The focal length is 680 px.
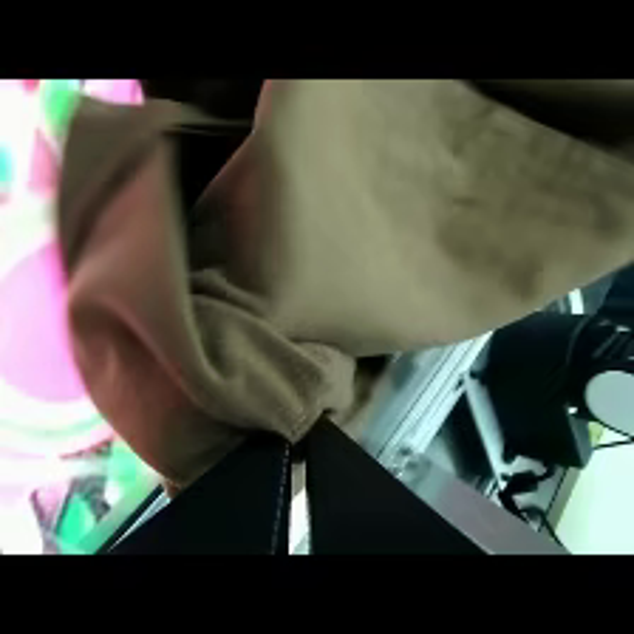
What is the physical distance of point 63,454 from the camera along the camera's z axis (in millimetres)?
356

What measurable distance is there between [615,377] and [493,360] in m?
0.106

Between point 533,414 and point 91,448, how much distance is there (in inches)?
15.35

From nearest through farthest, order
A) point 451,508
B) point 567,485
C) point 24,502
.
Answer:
point 24,502
point 451,508
point 567,485

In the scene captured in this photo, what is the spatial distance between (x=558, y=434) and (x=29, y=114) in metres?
0.483

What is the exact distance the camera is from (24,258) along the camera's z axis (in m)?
0.327

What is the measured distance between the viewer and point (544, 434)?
59.9 cm

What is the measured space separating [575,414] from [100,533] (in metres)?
0.398

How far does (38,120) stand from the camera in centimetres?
32.3

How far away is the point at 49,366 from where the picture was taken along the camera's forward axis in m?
0.344

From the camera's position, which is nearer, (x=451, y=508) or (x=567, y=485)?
(x=451, y=508)

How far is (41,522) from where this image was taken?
1.154 feet

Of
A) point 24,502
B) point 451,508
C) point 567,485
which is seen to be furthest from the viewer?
point 567,485

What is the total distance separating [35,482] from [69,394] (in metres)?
0.047

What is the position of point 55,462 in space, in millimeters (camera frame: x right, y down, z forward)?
(-125, 70, 353)

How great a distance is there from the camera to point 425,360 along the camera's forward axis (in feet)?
1.877

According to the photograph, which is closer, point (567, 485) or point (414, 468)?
point (414, 468)

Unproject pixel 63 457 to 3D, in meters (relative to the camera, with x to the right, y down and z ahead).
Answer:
(-0.121, 0.068, 0.356)

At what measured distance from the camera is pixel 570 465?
0.606m

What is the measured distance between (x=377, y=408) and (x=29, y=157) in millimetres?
319

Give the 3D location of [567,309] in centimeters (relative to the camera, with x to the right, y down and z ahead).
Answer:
(29.4, -2.0, 73.4)

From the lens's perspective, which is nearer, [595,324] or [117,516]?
[117,516]

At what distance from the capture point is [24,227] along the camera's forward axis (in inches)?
12.79
